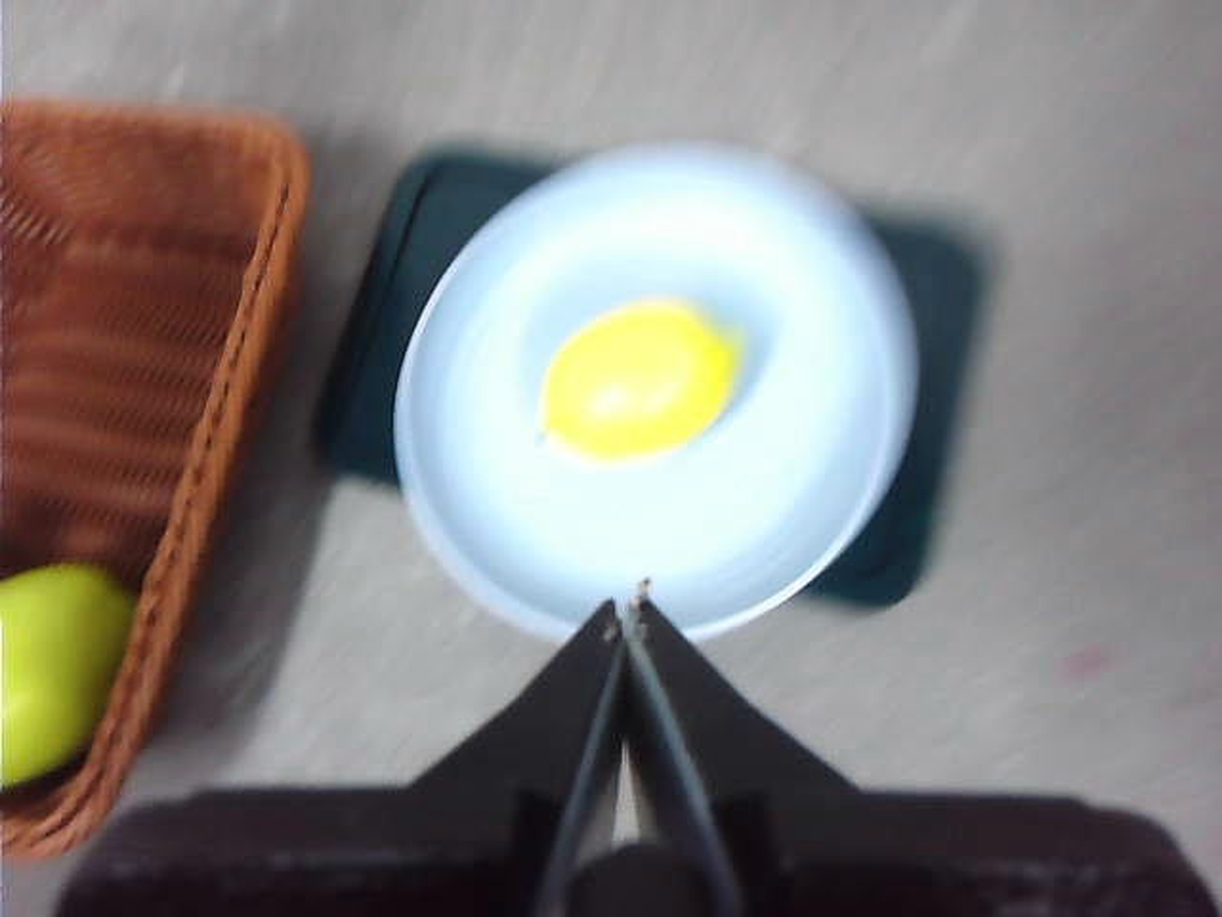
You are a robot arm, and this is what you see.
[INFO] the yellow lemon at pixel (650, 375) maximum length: 76 millimeters.
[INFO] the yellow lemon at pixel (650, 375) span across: 53 millimeters.
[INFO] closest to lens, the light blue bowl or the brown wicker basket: The light blue bowl.
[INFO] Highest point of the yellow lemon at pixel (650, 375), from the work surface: 63 millimeters.
